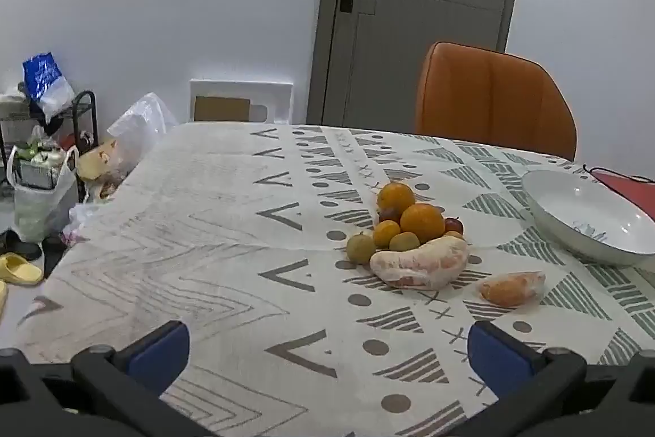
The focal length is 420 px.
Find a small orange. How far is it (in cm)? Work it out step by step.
Position in the image: (396, 196)
Edge pixels: (377, 201), (414, 201)
Apparent span = 414 - 377 = 37 px
True span ≈ 3.7 cm
Distance = focal length · true span / apparent span = 420 · 3.7 / 37 = 42.0 cm
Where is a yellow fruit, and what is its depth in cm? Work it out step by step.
Position in the image: (421, 220)
Edge pixels: (402, 230), (441, 214)
Apparent span = √((441 - 402)² + (230 - 214)²) = 42 px
True span ≈ 4.0 cm
Distance = focal length · true span / apparent span = 420 · 4.0 / 42 = 40.0 cm
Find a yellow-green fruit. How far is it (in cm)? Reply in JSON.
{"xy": [362, 248], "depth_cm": 35.4}
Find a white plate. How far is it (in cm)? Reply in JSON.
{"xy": [592, 220], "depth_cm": 49.3}
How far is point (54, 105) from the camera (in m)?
1.48
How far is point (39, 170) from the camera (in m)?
1.39
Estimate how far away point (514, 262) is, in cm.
39.1
